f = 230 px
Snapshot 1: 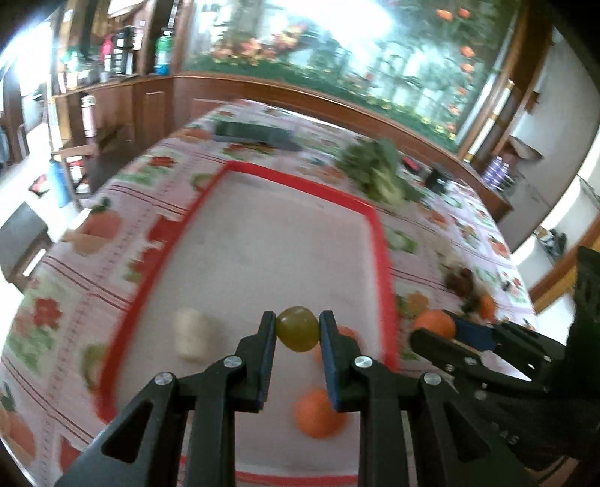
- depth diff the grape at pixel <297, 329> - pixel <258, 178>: -6in
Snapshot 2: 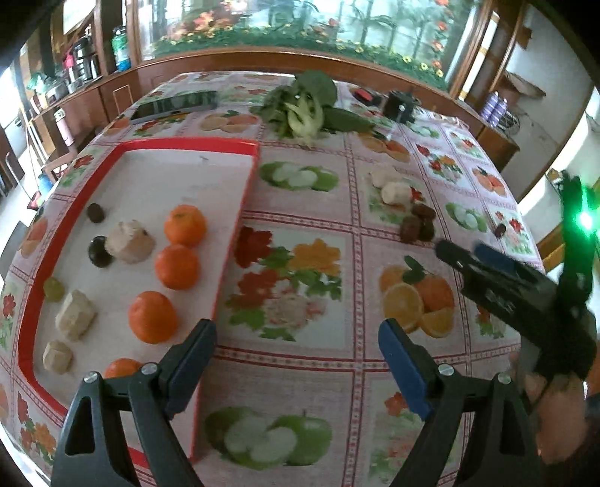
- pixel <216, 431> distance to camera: 5in
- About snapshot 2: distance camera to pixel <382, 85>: 35in
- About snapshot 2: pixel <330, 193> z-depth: 9in
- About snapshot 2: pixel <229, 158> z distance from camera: 9in
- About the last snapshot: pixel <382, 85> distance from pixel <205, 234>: 48in
